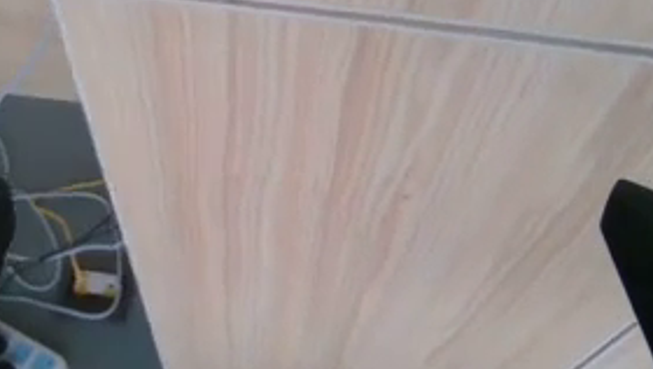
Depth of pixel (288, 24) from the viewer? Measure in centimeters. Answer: 37.4 centimeters
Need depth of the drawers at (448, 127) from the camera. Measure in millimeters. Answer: 434 millimeters
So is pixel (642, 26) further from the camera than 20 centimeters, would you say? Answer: Yes
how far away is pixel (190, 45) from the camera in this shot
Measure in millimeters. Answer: 391 millimeters
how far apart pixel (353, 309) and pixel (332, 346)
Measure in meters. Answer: 0.097 meters
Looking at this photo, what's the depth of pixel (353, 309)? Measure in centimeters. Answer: 65.5 centimeters
